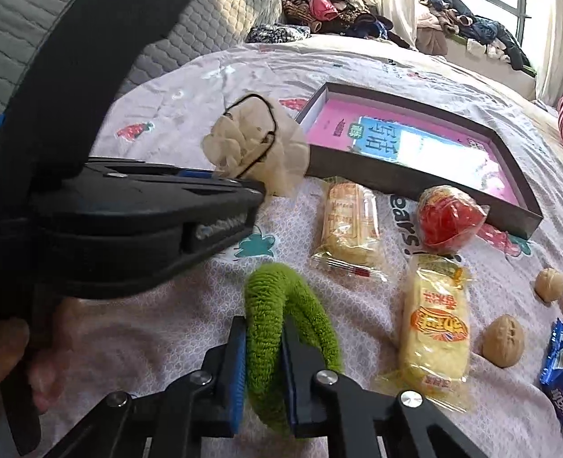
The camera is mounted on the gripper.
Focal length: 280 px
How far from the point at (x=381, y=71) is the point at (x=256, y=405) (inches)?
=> 28.5
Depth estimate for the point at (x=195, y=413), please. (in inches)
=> 2.3
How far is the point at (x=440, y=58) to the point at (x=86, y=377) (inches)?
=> 106.8
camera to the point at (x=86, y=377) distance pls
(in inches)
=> 4.5
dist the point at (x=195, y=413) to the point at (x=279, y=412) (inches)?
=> 1.8
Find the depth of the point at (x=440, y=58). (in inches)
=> 68.4
